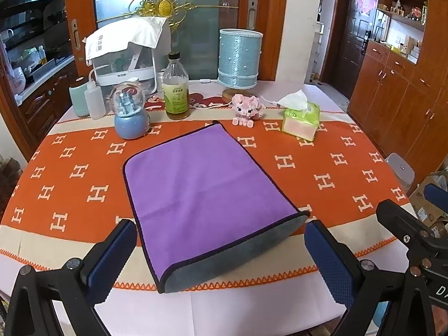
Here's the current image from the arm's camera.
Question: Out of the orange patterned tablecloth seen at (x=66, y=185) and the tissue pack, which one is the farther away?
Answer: tissue pack

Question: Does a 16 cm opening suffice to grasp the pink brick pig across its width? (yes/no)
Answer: yes

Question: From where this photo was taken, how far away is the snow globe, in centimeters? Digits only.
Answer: 47.1

